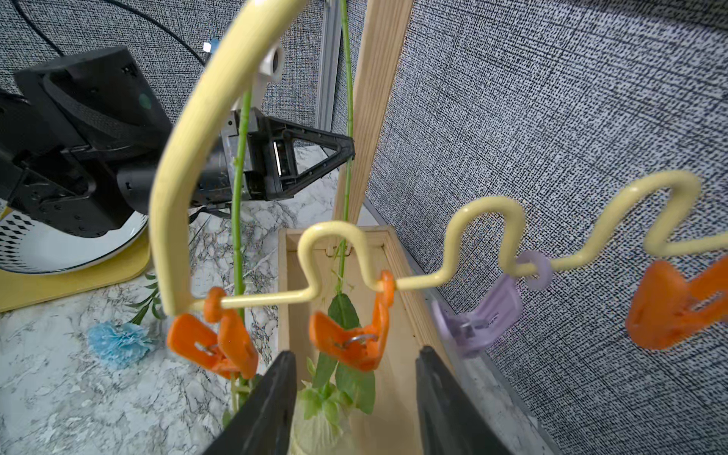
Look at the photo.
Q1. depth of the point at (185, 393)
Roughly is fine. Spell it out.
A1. three hundred thirty-eight millimetres

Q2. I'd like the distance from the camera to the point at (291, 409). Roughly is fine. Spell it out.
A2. ninety-one millimetres

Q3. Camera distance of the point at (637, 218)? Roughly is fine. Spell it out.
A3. two hundred fifty-seven millimetres

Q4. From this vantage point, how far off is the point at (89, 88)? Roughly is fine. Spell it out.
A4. one hundred sixty-six millimetres

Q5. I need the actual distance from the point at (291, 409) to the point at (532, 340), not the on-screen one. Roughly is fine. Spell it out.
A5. four hundred eleven millimetres

